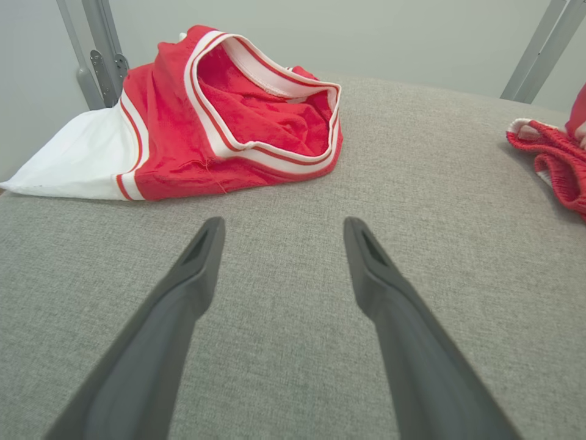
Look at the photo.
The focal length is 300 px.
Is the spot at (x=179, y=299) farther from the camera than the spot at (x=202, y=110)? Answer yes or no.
No.
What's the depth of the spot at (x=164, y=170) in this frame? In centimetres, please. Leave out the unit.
19.5
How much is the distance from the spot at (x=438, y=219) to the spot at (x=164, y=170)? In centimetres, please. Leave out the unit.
19.5
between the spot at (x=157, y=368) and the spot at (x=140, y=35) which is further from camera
spot at (x=140, y=35)
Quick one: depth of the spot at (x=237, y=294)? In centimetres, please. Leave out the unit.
17.5
